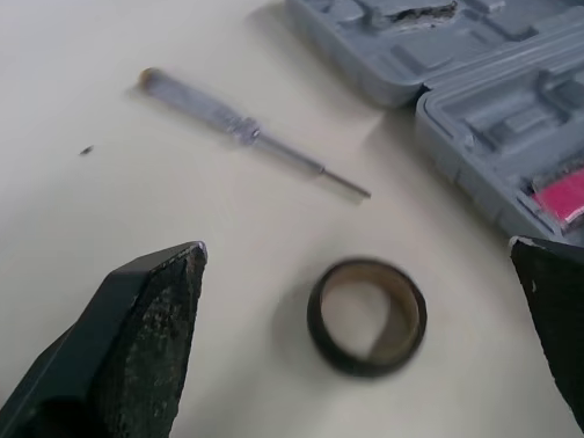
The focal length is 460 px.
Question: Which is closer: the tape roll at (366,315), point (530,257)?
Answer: Point (530,257)

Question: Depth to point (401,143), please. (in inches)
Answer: 7.9 in

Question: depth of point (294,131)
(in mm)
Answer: 204 mm

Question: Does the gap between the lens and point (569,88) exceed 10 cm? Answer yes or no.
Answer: Yes

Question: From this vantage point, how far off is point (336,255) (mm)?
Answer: 165 mm

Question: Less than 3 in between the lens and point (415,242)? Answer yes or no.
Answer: No

